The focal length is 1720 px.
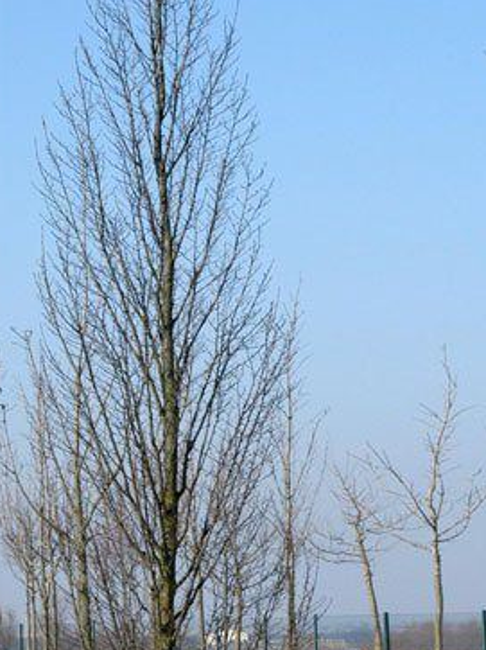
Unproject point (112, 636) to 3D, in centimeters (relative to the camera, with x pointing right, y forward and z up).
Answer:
(-54, 700, -128)

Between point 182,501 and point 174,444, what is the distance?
240mm

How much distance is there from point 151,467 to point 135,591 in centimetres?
52

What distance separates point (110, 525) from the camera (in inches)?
280

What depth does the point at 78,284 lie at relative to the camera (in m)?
7.88

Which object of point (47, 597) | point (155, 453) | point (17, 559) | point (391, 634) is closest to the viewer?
point (155, 453)

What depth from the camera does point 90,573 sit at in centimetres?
732

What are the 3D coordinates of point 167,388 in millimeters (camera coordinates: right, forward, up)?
(-306, 6974, -259)

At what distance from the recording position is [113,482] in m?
6.93

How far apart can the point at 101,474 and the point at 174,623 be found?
69 centimetres

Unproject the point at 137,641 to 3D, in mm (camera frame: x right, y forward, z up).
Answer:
(-429, 6925, -1287)

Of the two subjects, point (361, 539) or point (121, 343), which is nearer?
point (121, 343)

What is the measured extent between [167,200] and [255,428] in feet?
3.36

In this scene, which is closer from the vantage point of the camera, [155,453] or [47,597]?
[155,453]

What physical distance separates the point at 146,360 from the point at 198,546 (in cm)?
79

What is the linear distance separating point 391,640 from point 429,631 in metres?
4.46

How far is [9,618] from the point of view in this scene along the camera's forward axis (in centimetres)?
6321

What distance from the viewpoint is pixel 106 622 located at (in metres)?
7.06

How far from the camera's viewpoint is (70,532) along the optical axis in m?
14.1

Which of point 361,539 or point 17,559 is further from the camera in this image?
point 361,539

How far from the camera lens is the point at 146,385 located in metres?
7.00

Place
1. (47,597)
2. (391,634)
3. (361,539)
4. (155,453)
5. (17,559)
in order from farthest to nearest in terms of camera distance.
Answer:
(391,634)
(361,539)
(17,559)
(47,597)
(155,453)

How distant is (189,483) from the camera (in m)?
6.97
